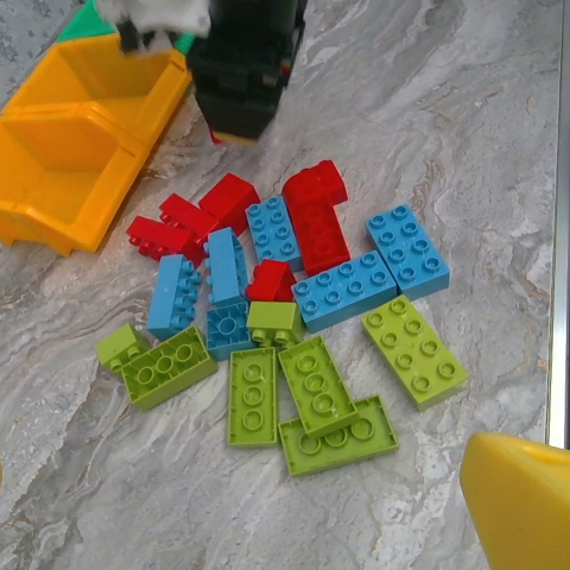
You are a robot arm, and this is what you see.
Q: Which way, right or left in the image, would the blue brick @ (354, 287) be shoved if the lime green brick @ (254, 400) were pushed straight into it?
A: Right
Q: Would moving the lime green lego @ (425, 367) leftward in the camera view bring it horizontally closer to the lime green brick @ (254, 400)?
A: Yes
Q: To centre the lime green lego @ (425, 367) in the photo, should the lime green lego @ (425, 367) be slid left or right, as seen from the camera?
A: Left
